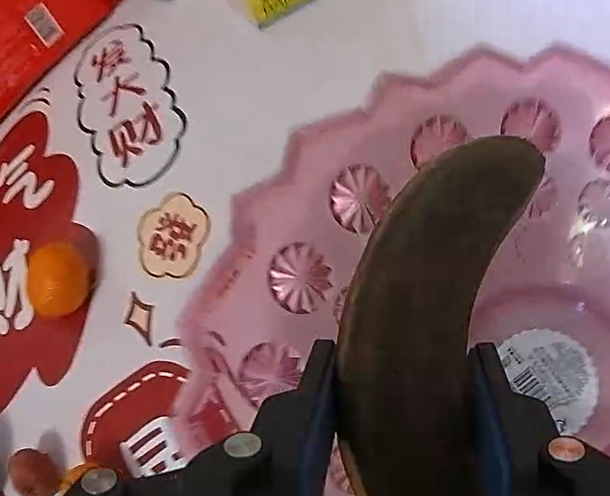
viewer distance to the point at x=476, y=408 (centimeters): 10
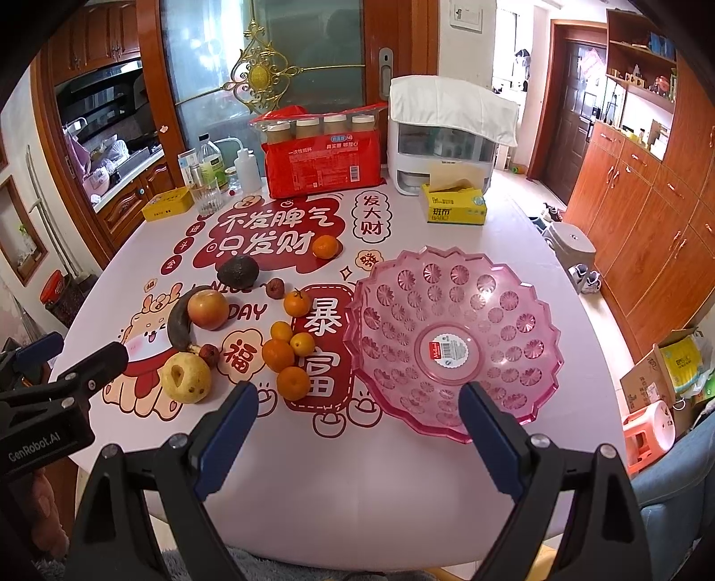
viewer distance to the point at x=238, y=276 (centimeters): 41
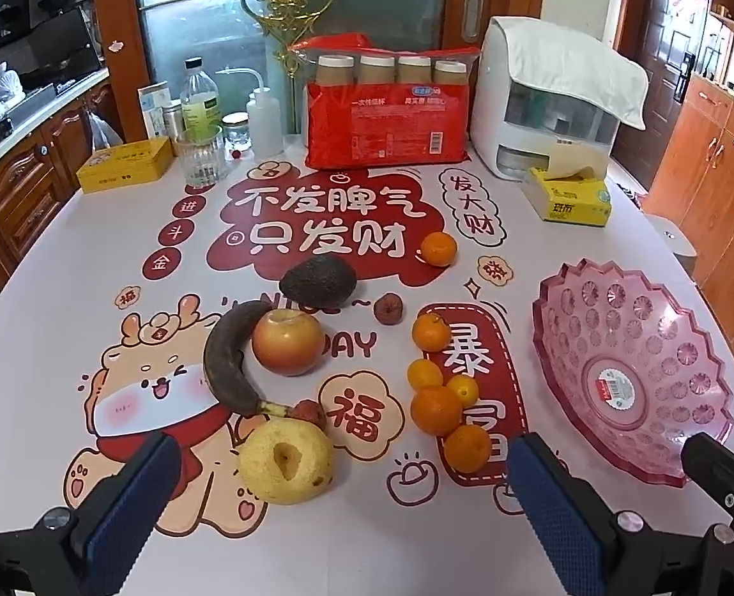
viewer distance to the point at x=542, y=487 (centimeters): 9
